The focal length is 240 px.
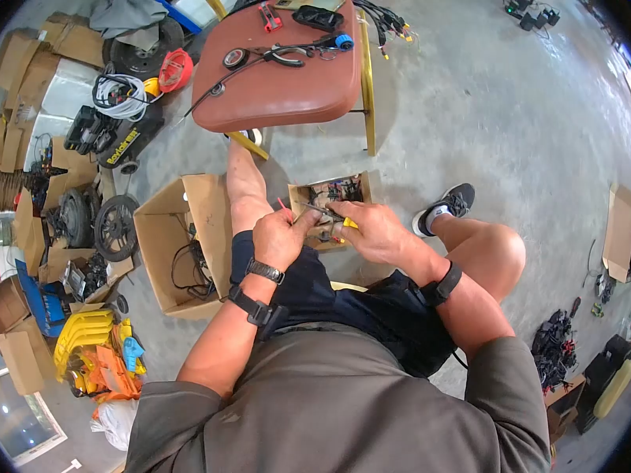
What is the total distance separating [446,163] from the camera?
73.1 cm

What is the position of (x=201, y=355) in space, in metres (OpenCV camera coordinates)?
(-0.160, 0.169, 0.287)

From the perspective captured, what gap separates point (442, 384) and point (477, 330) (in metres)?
0.837

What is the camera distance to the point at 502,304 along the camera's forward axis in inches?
29.58

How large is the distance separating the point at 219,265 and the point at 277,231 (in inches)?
15.40

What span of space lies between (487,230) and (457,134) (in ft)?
1.781

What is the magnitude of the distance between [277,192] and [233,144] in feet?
0.810

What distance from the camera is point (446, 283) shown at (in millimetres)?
295

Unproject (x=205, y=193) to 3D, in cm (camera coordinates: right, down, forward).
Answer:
(-34.5, -13.7, 69.7)

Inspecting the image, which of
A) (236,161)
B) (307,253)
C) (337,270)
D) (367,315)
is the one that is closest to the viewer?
(367,315)

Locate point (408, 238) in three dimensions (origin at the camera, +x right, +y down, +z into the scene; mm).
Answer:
(134, 2, 331)

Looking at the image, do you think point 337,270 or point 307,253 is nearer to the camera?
point 307,253

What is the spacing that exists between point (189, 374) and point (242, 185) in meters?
0.522

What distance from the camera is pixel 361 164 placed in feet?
2.650

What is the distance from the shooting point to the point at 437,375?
2.666ft

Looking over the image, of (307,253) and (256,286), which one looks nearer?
(256,286)

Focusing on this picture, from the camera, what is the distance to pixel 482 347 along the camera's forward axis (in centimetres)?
25.1

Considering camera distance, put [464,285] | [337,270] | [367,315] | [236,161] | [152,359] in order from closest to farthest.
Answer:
1. [464,285]
2. [367,315]
3. [236,161]
4. [337,270]
5. [152,359]

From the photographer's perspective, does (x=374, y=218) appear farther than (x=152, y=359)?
No

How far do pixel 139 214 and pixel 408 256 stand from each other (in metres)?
0.914

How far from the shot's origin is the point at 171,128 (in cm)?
96.2

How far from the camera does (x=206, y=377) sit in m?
0.273

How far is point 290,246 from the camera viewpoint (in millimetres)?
368
